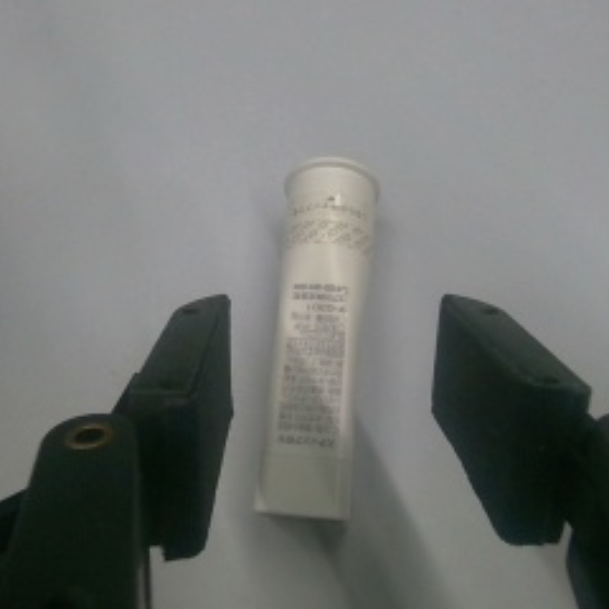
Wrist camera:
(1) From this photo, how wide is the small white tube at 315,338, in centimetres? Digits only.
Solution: 1.8
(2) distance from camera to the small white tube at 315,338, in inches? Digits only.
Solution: 5.0
